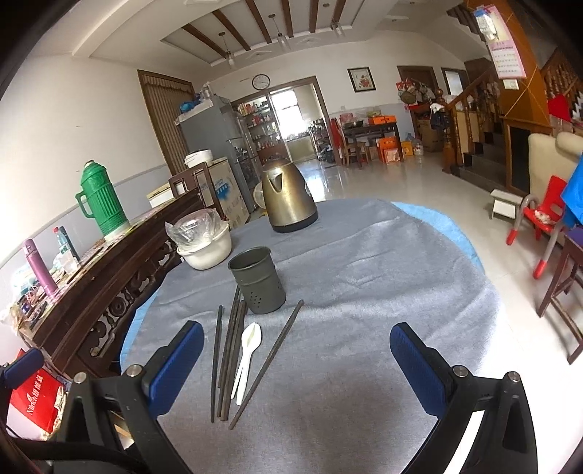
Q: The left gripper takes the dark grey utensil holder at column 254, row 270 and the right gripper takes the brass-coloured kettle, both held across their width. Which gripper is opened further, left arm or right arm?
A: Right arm.
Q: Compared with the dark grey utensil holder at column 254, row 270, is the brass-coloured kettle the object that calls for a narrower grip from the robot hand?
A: No.
